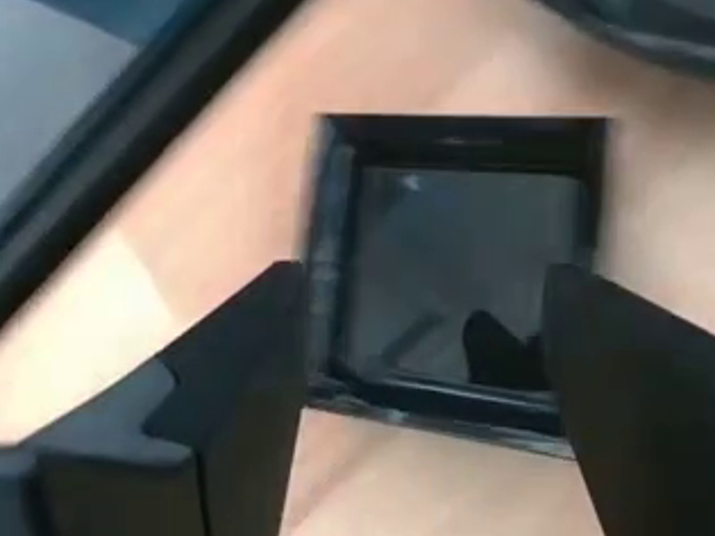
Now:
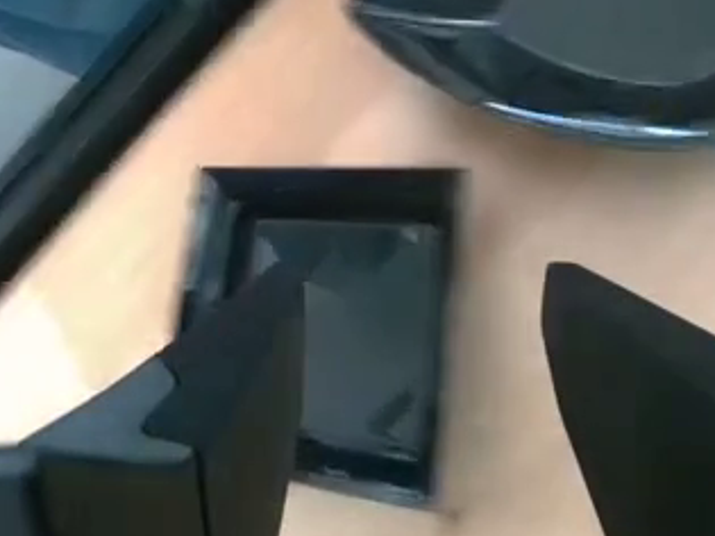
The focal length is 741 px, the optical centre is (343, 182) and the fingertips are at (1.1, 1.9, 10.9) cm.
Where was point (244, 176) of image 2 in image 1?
[359, 122]
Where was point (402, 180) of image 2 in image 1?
[538, 129]
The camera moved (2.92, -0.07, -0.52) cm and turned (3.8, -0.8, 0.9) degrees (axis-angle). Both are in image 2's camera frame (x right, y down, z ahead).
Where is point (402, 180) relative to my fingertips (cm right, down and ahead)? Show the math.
In image 1: (538, 129)
Lens distortion: small
Corrected for the turn = (538, 129) rotated by (-3.8, 0.8, -0.9) degrees = (548, 175)
Parallax in x = 548 − 402 = 146 px
Pixels from centre = 548 − 343 = 205 px
Depth = (focal length × move right − pixels from centre × move ahead) ÷ parallax = (741 × 2.92 − 205 × (-0.52)) ÷ 146 = (2163.72 − (-106.6)) ÷ 146 = 2270.32 ÷ 146 = 15.6 cm
Right of the camera = (x − centre x) × depth ÷ focal length = (402 − 343) × 15.6 ÷ 741 = 1.2 cm
Down from the camera = (y − centre y) × depth ÷ focal length = (180 − 182) × 15.6 ÷ 741 = 0.0 cm
Offset = (right, down, depth) − fingertips = (1.2, 0.0, 15.6) − (1.1, 1.9, 10.9) = (0.1, -1.9, 4.7) cm
Is that point where the fingertips would close? no
